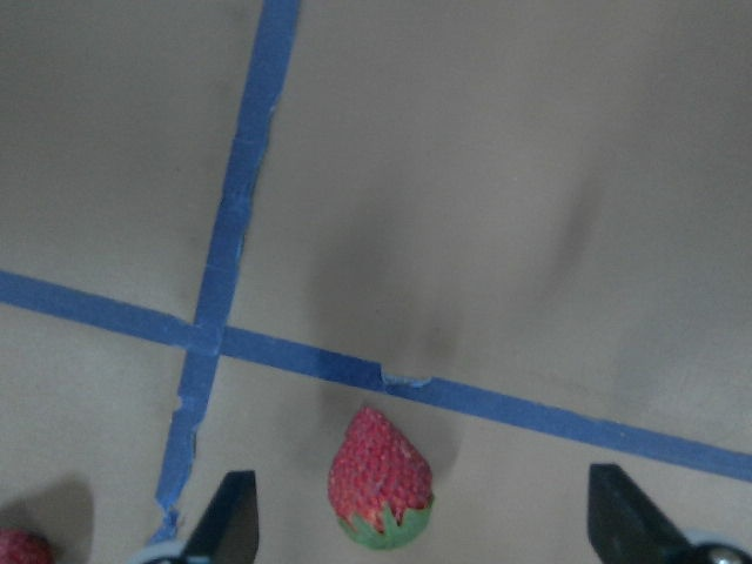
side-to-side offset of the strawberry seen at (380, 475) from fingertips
Left 1.1 centimeters.
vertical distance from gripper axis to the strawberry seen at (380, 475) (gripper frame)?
Up 0.5 centimeters.
